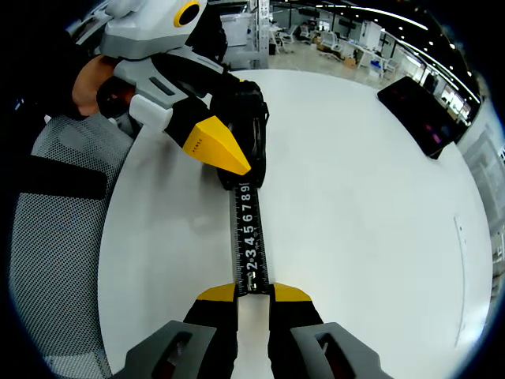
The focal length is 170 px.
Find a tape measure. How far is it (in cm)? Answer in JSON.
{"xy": [251, 272], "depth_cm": 11.1}
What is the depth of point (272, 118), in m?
0.226
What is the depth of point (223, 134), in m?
0.104
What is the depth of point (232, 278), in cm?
13.2
